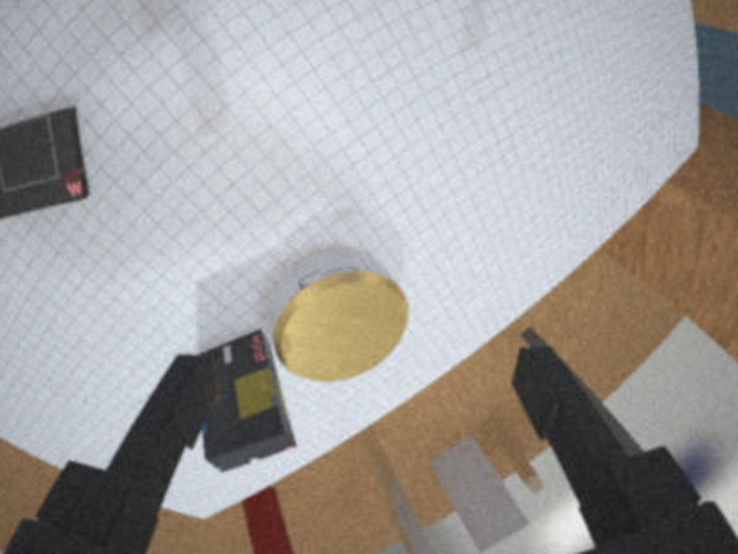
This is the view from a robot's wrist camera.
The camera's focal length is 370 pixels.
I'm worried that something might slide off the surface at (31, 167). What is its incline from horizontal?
0 degrees

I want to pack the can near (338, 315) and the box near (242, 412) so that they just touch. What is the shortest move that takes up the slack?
6 millimetres

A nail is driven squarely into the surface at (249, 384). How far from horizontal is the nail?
0 degrees

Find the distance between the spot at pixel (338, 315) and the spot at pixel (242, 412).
76 millimetres

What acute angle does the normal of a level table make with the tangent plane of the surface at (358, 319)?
90 degrees

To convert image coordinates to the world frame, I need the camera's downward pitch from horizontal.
50 degrees

